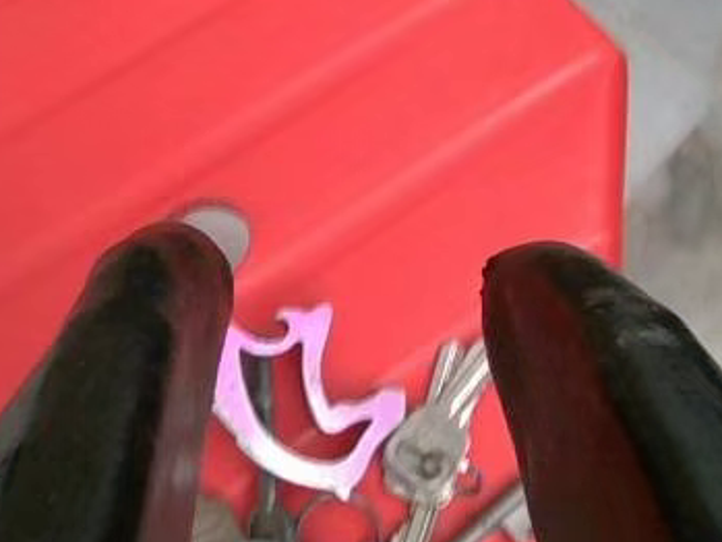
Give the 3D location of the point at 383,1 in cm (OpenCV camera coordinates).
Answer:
(0.7, -9.3, 28.0)

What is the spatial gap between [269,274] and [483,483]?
0.271 feet

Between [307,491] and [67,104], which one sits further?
[67,104]

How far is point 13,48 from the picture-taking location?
0.269 meters

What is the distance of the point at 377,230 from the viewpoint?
249 mm

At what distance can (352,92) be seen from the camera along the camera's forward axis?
0.874 feet

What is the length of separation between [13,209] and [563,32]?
0.615 feet

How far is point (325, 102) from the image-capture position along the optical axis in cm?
26.5

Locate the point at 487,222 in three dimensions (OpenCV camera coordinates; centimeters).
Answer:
(3.7, -1.5, 25.1)

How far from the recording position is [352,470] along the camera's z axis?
220 millimetres

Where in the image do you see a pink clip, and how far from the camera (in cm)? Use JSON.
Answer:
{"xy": [311, 398], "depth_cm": 22.9}

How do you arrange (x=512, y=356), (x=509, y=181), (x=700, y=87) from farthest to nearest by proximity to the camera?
(x=700, y=87), (x=509, y=181), (x=512, y=356)

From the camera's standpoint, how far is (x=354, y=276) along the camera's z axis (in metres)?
0.243

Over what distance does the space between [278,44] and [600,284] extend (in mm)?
213

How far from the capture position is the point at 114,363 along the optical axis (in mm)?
65

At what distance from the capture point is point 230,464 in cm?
22.6

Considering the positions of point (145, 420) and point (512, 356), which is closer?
point (145, 420)

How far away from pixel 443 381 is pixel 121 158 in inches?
4.76
